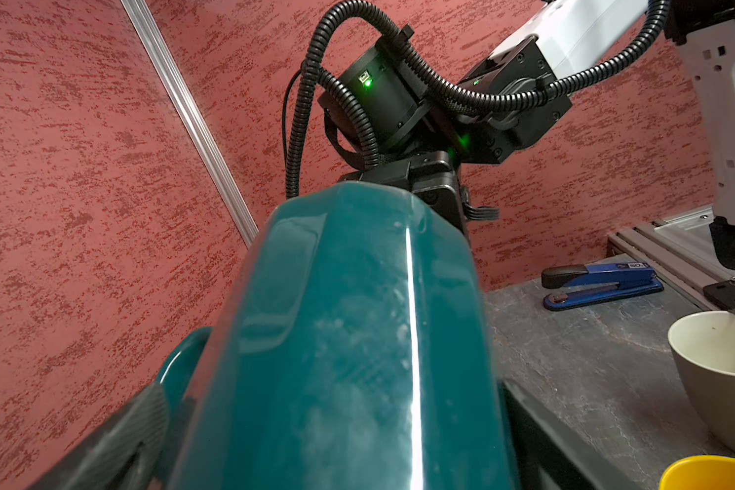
Robot, is the yellow mug under 6 inches from your finger tips? Yes or no?
=> no
